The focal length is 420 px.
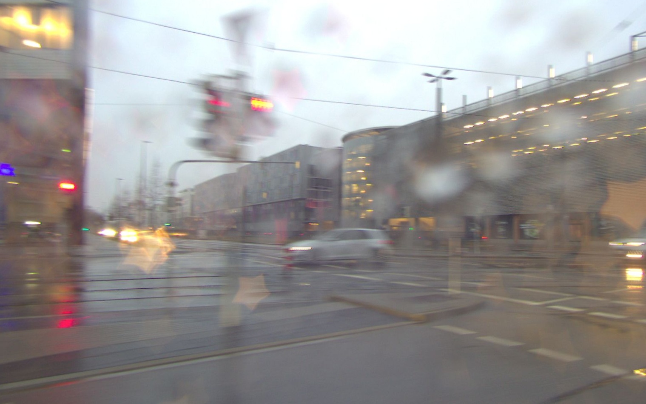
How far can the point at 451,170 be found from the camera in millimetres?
76222

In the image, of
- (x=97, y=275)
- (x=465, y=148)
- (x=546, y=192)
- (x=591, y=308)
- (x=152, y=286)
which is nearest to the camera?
(x=591, y=308)

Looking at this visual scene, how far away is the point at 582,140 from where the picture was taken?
55654 mm

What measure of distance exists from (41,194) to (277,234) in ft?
97.7

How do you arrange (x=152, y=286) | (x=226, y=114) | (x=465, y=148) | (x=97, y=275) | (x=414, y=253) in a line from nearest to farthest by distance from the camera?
(x=226, y=114) < (x=152, y=286) < (x=97, y=275) < (x=414, y=253) < (x=465, y=148)

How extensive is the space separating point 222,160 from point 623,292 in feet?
29.4

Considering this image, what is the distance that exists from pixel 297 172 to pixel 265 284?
10.5ft

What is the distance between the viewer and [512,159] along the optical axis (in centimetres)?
6530

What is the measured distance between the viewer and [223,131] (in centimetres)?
570

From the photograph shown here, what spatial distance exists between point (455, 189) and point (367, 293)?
2782 inches

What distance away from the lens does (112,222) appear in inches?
2658

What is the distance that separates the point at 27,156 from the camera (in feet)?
95.7

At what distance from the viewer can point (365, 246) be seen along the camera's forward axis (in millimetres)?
17163

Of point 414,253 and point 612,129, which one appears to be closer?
point 414,253

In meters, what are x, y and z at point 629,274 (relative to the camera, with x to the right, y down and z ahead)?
(15.57, 3.56, 20.59)

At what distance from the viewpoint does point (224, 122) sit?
5.66 m

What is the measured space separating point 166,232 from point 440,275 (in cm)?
1775

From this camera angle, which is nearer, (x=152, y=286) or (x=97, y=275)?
(x=152, y=286)

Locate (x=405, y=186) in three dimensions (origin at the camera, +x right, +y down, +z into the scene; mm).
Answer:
(6099, -1055, 30939)

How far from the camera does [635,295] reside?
28.6 feet

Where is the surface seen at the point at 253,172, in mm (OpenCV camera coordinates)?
(-982, -402, 5981)

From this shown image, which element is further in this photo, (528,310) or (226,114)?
(528,310)

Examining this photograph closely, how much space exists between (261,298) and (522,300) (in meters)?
6.67
